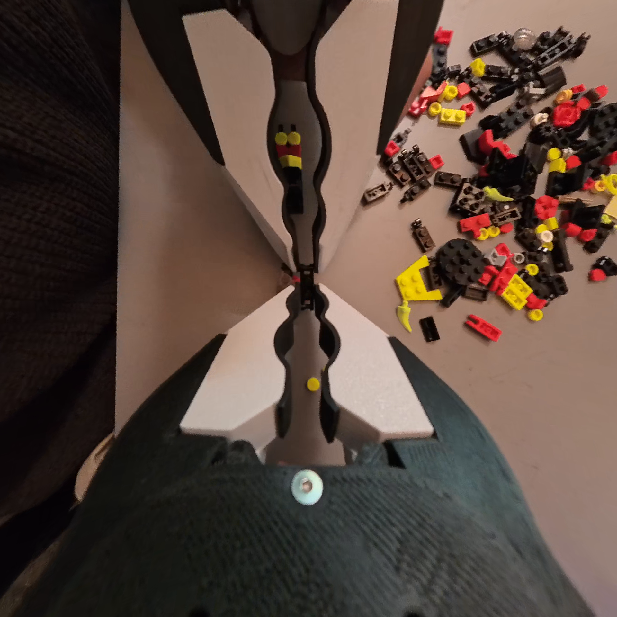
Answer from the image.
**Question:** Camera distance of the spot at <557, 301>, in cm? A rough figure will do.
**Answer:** Around 18 centimetres.

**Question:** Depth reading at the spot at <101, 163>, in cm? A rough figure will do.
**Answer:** Around 15 centimetres.

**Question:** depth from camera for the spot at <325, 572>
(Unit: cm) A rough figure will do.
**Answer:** Around 4 centimetres.

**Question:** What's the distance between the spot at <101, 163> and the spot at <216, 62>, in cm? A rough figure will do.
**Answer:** Around 11 centimetres.

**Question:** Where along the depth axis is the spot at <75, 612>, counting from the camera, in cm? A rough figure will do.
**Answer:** Around 4 centimetres.

